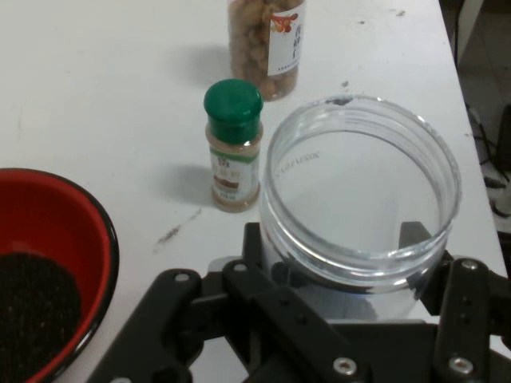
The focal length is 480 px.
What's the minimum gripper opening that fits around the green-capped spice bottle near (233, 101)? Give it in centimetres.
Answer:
3.2
